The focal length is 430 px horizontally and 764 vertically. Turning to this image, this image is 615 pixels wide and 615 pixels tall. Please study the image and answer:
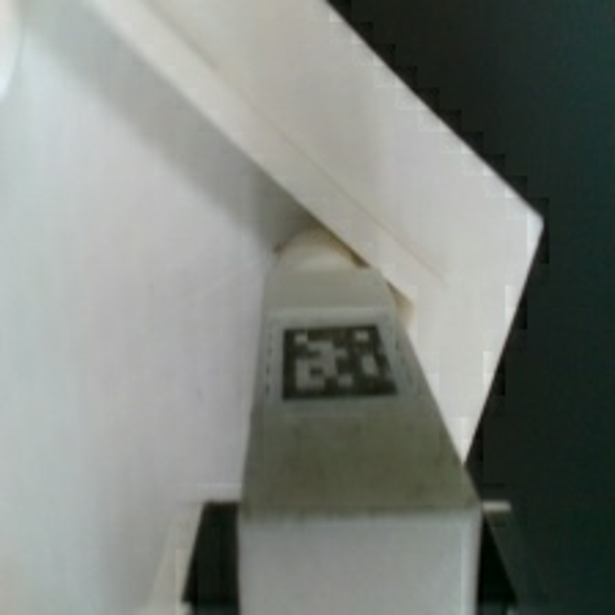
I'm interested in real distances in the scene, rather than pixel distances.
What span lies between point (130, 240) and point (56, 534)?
65 millimetres

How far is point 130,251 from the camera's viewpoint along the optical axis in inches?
5.39

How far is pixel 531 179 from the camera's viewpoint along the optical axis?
0.145 metres

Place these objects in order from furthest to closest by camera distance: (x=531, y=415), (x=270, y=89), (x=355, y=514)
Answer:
(x=531, y=415)
(x=270, y=89)
(x=355, y=514)

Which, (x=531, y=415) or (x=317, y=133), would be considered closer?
(x=317, y=133)

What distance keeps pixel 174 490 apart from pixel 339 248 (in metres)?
0.080

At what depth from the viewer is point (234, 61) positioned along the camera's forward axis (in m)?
0.106

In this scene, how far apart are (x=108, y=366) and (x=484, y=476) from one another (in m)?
0.133

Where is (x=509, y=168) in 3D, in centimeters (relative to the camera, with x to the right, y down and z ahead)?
(6.5, -2.5, 14.4)

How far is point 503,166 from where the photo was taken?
143 mm

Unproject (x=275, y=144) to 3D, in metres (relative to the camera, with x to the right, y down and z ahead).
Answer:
(-0.009, -0.023, 0.110)

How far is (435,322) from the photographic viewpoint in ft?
0.391

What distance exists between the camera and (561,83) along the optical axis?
14.1cm

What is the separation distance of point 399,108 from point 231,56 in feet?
0.139

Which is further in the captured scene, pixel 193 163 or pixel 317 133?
pixel 193 163

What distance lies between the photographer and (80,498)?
148 mm

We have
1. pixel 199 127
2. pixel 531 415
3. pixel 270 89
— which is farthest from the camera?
pixel 531 415

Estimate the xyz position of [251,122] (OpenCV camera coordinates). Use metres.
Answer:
(-0.015, -0.025, 0.108)

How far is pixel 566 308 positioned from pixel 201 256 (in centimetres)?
12.5

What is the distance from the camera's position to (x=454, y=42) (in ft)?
0.450

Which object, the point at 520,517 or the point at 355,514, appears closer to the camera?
the point at 355,514

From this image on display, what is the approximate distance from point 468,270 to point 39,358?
0.133m

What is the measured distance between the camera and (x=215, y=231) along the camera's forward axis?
5.42 inches
